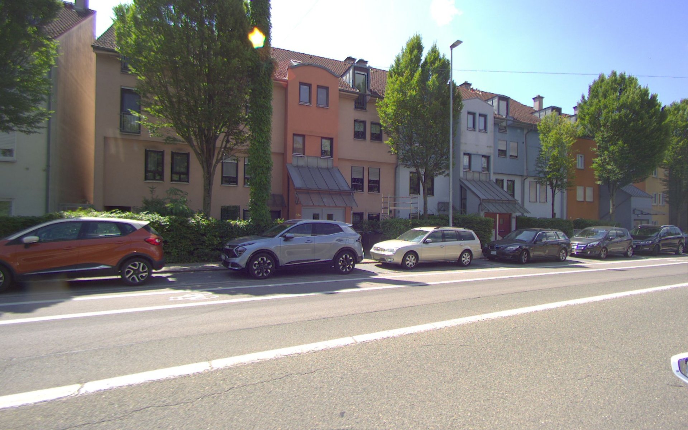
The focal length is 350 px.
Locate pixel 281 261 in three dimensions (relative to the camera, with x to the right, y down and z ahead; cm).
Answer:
(-188, 120, 1017)

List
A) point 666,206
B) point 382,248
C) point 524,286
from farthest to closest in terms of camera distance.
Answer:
point 666,206 → point 382,248 → point 524,286

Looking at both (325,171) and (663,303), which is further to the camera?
(325,171)

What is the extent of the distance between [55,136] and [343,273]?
14608mm

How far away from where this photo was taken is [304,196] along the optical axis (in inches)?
676

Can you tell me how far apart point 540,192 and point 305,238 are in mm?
24233

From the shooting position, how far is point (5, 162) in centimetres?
1475

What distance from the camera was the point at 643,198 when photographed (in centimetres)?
3053

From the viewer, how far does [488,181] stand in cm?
2416

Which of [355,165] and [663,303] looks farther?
[355,165]

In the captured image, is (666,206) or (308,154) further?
(666,206)

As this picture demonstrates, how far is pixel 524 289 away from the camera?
7.87 meters

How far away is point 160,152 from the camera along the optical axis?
17.2 metres

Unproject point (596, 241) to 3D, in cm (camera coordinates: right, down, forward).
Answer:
(1287, 118, 1814)

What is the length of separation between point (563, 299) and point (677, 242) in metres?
22.8

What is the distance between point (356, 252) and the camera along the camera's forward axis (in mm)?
11427

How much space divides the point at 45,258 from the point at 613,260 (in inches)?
791

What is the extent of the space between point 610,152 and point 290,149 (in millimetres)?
23258

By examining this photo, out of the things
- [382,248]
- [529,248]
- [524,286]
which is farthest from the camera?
[529,248]

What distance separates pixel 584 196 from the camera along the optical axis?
103 feet

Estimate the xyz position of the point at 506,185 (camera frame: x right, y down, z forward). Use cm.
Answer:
(1259, -244, 2772)

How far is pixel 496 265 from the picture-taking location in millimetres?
13489

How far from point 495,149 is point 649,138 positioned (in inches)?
410
